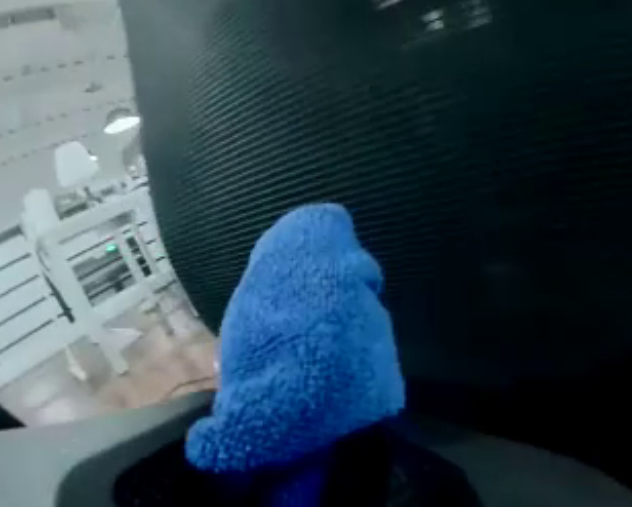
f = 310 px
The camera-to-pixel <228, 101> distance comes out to 15.8 centimeters.
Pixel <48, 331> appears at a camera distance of 176.6 centimeters.
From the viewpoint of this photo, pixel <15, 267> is 162.8 centimeters away.
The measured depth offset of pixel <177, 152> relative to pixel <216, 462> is 12.1 centimeters.
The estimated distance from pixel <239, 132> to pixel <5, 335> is 262.3 centimeters.
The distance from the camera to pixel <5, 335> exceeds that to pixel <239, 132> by 137.3 centimeters.
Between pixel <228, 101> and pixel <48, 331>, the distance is 258.1 centimeters.
